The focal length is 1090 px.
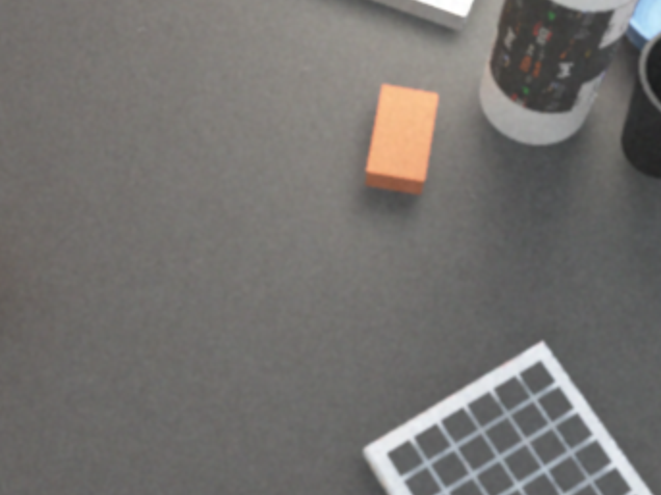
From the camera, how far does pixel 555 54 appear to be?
64.2cm

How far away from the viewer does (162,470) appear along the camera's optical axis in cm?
64.1

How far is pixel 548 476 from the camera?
631mm

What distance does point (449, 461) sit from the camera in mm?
630

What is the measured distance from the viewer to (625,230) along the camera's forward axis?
712 millimetres

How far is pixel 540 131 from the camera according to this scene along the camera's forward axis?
0.72 m

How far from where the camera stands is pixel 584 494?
62.4 centimetres

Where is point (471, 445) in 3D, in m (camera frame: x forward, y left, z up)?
(0.634, -0.082, -0.116)

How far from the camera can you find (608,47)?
642mm

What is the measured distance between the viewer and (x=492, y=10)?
0.78 metres
